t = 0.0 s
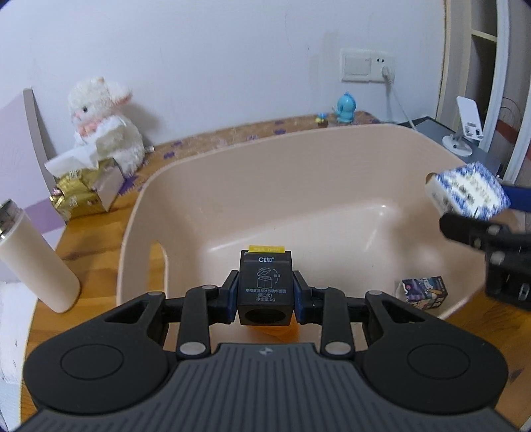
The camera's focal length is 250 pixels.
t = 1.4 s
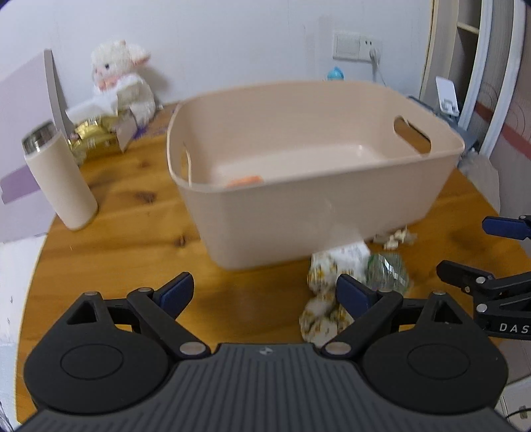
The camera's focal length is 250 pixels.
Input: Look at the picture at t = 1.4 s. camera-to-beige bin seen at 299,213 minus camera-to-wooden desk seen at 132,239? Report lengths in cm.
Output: -9.3 centimeters
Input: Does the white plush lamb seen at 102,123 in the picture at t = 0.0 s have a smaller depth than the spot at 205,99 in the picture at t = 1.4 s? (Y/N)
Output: N
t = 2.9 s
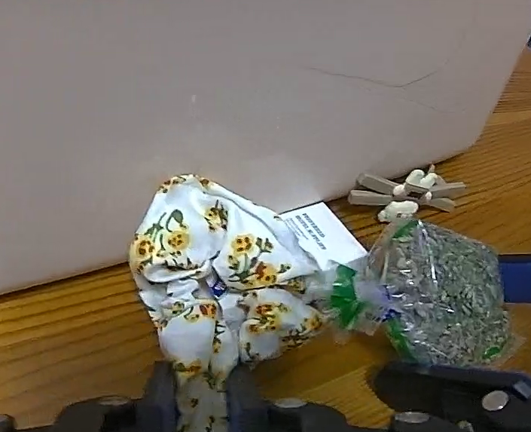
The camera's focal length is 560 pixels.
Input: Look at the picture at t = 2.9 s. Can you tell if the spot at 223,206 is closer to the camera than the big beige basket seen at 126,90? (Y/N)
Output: N
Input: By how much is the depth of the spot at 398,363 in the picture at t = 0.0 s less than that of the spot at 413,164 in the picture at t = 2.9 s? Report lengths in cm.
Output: 18.8 centimeters
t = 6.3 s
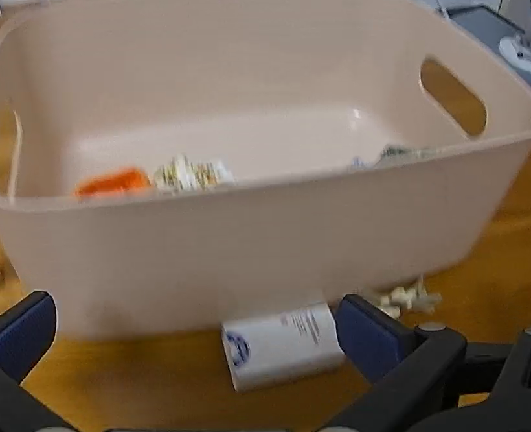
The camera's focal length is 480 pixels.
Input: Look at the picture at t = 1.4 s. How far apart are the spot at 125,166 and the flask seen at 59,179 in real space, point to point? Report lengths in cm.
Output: 16.3 centimeters
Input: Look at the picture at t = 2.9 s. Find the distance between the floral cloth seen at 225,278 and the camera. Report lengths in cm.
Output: 15.2 centimeters
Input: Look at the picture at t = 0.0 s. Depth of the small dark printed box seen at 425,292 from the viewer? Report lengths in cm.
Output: 18.7 centimeters
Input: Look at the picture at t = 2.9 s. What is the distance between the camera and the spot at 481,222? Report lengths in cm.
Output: 24.4 centimeters
